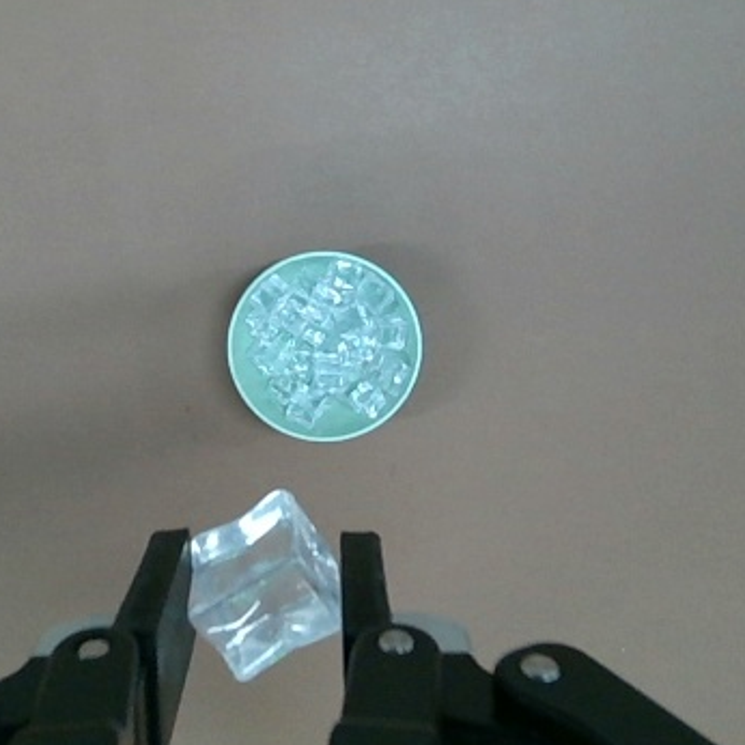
Question: Any idea how wide the green bowl is? Give it in cm. Just the number.
Answer: 13.4

Question: From where this photo was taken, how far away is the ice located at (x=263, y=586)? Give it in cm. Just the number.
Answer: 16.2

Question: Measure the green bowl located at (x=341, y=425) to the ice located at (x=263, y=586), straight line. Give it in cm. Just the number.
Answer: 43.6

